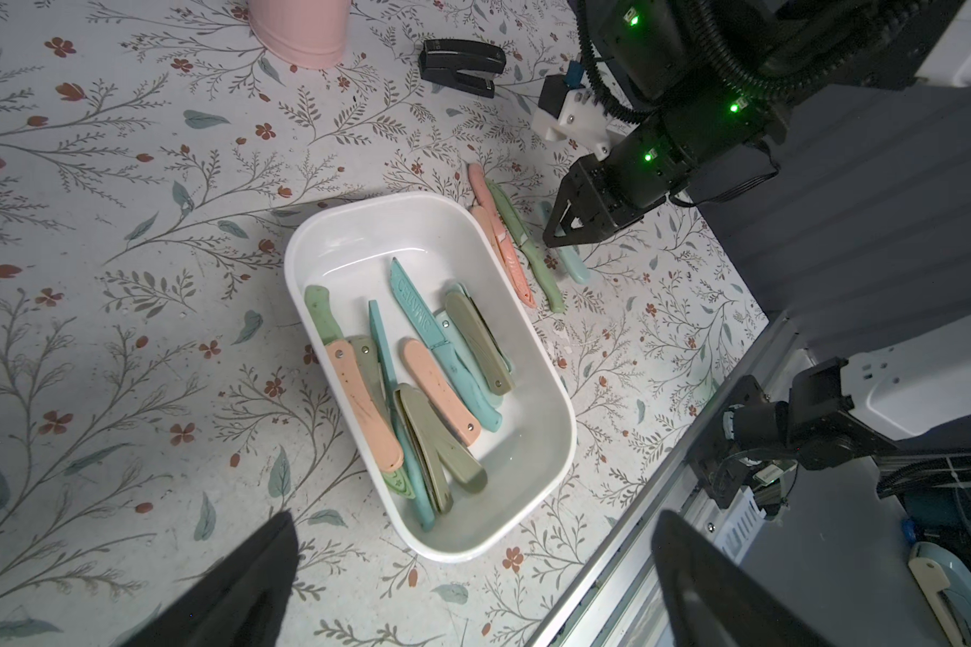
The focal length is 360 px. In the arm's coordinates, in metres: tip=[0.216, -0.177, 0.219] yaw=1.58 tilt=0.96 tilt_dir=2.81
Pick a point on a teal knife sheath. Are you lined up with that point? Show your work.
Teal knife sheath: at (415, 305)
Spot straight below the gripper: (352, 505)
Gap right in the picture ≈ 0.035 m
Gap up in the picture ≈ 0.155 m
Picture right, in the arm's axes = (cos(yaw), sin(yaw)) = (cos(1.58), sin(1.58)) = (-0.009, 1.000)
Picture up, in the arm's axes = (-sin(yaw), cos(yaw)) = (-1.000, -0.009)
Move = gap right * picture right + gap up * picture up = 0.035 * (-0.009, 1.000) + 0.155 * (-1.000, -0.009) = (-0.155, 0.034) m
Target = tip + move = (0.216, -0.177) + (-0.155, 0.034) = (0.061, -0.143) m
Distance to move = sqrt((-0.155)^2 + 0.034^2) = 0.159 m
Lined up (within 0.02 m)? 0.159 >= 0.02, so no
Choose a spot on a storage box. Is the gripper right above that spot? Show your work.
Storage box: at (369, 241)
Spot straight below the gripper: (352, 505)
Gap right in the picture ≈ -0.013 m, ignoring height (the point only appears right of the landing spot because of the viewpoint)
Gap up in the picture ≈ 0.200 m
Picture right, in the arm's axes = (cos(yaw), sin(yaw)) = (cos(1.58), sin(1.58)) = (-0.009, 1.000)
Picture up, in the arm's axes = (-sin(yaw), cos(yaw)) = (-1.000, -0.009)
Move = gap right * picture right + gap up * picture up = -0.013 * (-0.009, 1.000) + 0.200 * (-1.000, -0.009) = (-0.200, -0.015) m
Target = tip + move = (0.216, -0.177) + (-0.200, -0.015) = (0.016, -0.192) m
Distance to move = sqrt((-0.200)^2 + (-0.015)^2) = 0.201 m
Lined up (within 0.02 m)? 0.201 >= 0.02, so no
